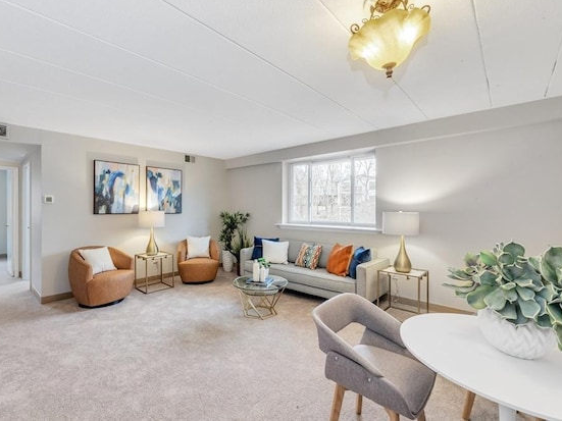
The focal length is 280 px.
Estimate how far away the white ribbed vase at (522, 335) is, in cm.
115.9
